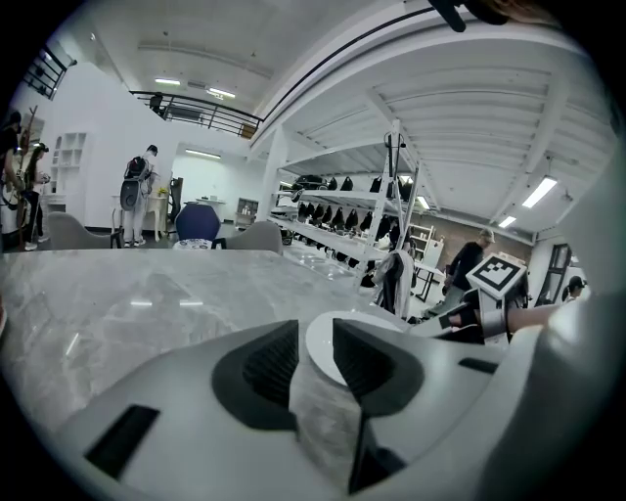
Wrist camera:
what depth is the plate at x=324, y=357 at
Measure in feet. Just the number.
0.6
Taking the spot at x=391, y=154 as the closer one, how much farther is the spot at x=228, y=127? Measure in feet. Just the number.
9.3
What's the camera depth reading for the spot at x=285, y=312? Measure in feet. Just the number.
0.9
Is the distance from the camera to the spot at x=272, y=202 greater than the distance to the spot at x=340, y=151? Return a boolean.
true
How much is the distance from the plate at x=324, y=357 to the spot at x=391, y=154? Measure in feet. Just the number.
3.7
